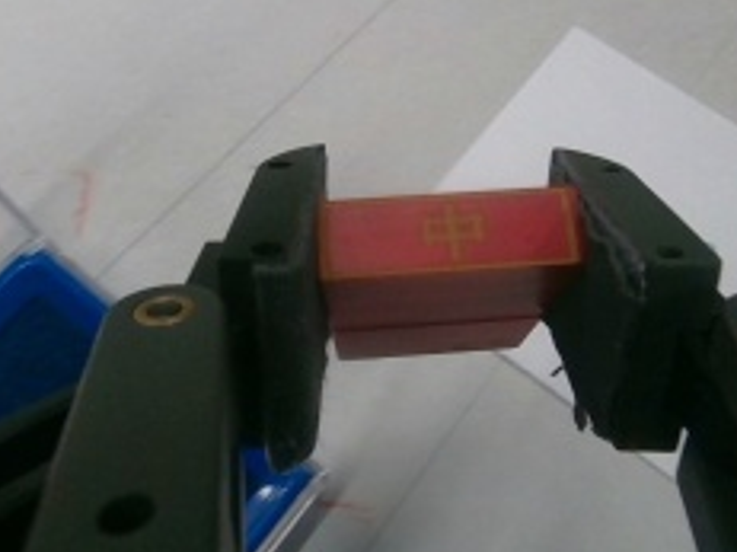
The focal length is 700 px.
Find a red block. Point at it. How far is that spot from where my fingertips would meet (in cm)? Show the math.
Where the fingertips would meet: pixel (420, 241), depth ≈ 10.8 cm
Red block: pixel (448, 266), depth ≈ 7.6 cm
Forward = object depth − fingertip depth = 7.6 − 10.8 = -3.2 cm
Right of the fingertips ≈ 0.2 cm
Down from the fingertips ≈ 0.4 cm
Straight-line distance = √(forward² + right² + down²) = √((-3.2)² + 0.2² + 0.4²) = 3.2 cm
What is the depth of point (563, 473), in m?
0.16
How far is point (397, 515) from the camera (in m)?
0.16
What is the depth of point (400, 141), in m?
0.20
